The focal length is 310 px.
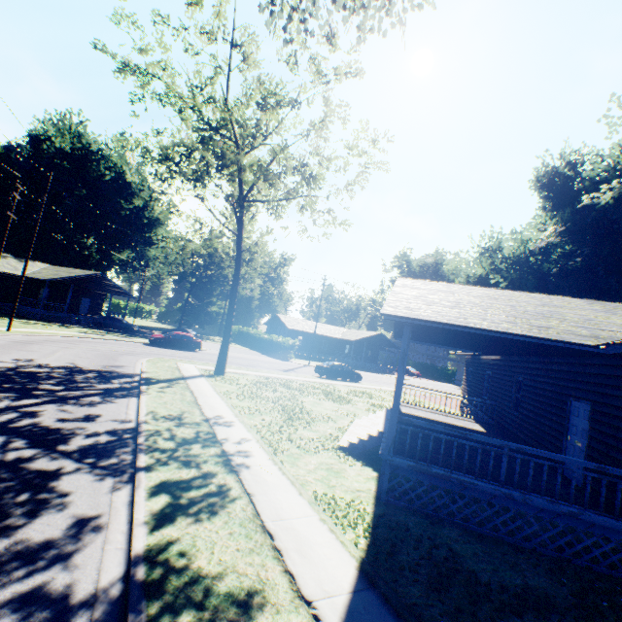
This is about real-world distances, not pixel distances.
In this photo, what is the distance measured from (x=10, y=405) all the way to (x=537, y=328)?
14.3m

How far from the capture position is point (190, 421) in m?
10.4

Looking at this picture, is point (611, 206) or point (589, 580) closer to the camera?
point (589, 580)

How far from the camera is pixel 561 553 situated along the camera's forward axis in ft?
22.0

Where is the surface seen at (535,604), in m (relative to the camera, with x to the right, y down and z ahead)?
(3.62, 4.76, 5.03)

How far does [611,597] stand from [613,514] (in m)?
1.88

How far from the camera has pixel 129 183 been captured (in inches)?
2247

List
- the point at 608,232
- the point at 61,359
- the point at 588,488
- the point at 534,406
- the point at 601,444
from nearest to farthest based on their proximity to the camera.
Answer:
the point at 588,488
the point at 601,444
the point at 534,406
the point at 61,359
the point at 608,232

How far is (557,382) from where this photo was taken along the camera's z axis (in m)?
10.2

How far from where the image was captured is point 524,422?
1227 cm

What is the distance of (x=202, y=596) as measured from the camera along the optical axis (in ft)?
12.9

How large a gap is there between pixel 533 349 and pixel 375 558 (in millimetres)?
7843

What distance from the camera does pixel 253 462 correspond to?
814 cm

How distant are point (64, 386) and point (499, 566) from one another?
14462mm

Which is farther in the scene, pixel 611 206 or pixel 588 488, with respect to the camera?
pixel 611 206

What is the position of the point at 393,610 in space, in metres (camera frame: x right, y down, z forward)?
(1.13, 4.12, 4.28)

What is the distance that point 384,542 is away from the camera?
592cm

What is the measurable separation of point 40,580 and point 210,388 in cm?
1215

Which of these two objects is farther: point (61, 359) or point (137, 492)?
point (61, 359)

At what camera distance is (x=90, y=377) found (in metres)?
14.0

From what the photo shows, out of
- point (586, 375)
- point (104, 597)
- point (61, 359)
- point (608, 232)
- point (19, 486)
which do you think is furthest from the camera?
point (608, 232)

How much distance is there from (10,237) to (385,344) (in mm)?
58408

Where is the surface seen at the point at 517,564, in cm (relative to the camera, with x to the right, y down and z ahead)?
(401, 492, 604)
